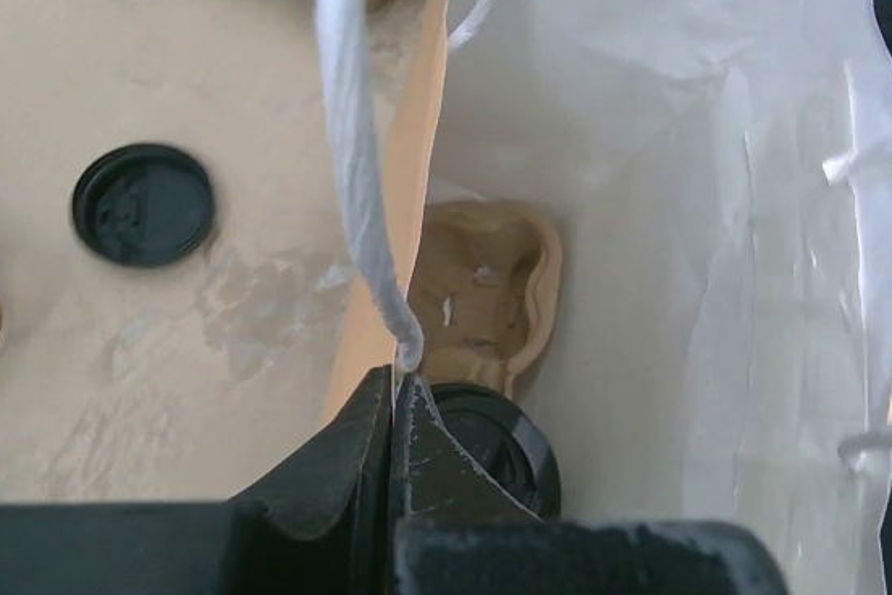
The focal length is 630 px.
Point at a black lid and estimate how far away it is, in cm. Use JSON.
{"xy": [143, 199], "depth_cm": 43.0}
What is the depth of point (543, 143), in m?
0.327
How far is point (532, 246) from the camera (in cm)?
37.4
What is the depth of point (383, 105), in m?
0.461
